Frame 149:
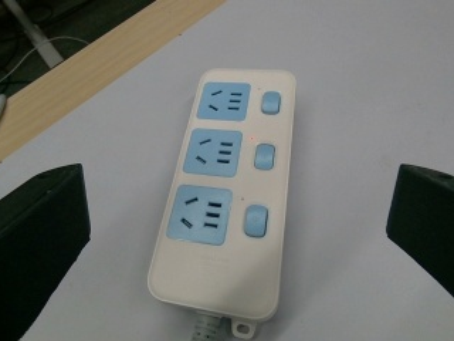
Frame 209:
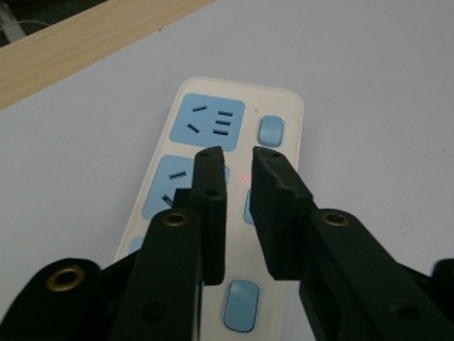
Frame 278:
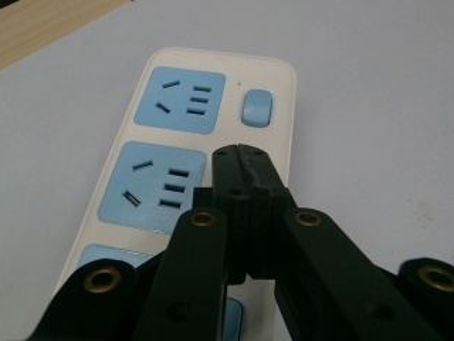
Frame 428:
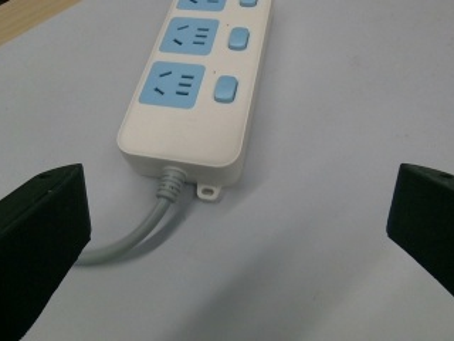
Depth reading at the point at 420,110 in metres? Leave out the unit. 0.200
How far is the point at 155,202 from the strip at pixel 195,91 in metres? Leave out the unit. 0.069
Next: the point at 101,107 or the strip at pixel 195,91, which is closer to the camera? strip at pixel 195,91
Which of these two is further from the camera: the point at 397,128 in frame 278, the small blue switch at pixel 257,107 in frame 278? point at 397,128 in frame 278
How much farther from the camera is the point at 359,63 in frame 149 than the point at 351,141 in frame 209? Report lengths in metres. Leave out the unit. 0.065
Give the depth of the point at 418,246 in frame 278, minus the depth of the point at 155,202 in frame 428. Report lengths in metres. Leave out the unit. -0.049
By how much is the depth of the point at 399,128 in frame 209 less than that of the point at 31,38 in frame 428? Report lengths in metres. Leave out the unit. 0.057
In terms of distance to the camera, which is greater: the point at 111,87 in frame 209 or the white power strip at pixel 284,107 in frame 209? point at 111,87 in frame 209
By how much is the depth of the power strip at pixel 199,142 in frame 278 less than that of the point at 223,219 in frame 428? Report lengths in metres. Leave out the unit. 0.052
